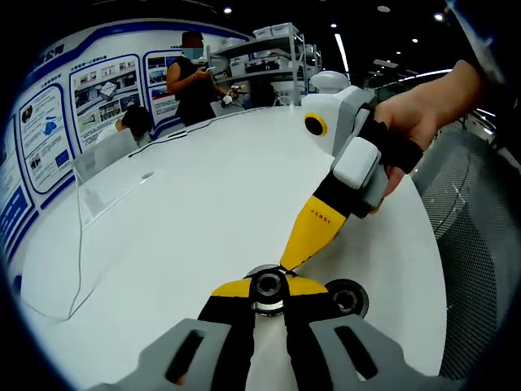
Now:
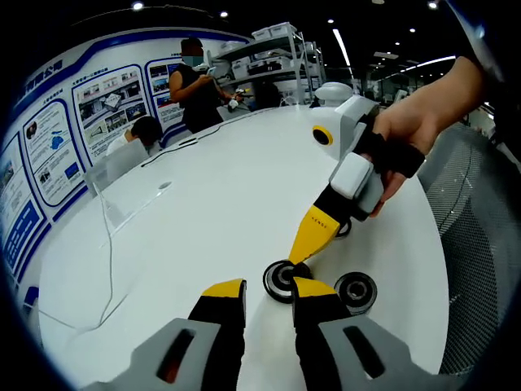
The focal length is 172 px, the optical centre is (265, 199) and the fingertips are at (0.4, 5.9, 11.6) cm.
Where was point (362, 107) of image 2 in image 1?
[362, 96]
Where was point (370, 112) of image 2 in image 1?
[370, 102]
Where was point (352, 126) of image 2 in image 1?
[353, 113]
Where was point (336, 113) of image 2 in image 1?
[335, 99]
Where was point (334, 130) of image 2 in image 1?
[330, 119]
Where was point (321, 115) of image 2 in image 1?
[317, 101]
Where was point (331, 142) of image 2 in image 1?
[325, 132]
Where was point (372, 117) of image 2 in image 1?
[372, 107]
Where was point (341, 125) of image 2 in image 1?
[340, 112]
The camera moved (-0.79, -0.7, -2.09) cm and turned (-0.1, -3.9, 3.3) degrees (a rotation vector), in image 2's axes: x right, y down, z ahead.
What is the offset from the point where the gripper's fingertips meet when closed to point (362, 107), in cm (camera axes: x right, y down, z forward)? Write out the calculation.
In image 1: (362, 96)
Lens distortion: too large to triangulate
Depth ≈ 13.4 cm
Right of the camera ≈ 9.7 cm
Down from the camera ≈ -9.3 cm
Offset = (right, down, depth) − fingertips = (9.7, -9.3, 13.4) − (0.4, 5.9, 11.6) = (9.3, -15.2, 1.8) cm
Would closing now pinch that exact spot? no
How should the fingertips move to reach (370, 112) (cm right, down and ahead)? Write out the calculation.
In image 1: (370, 102)
Lens distortion: too large to triangulate
Depth ≈ 13.1 cm
Right of the camera ≈ 10.4 cm
Down from the camera ≈ -8.7 cm
Offset = (right, down, depth) − fingertips = (10.4, -8.7, 13.1) − (0.4, 5.9, 11.6) = (10.0, -14.6, 1.5) cm
Would closing now pinch that exact spot? no
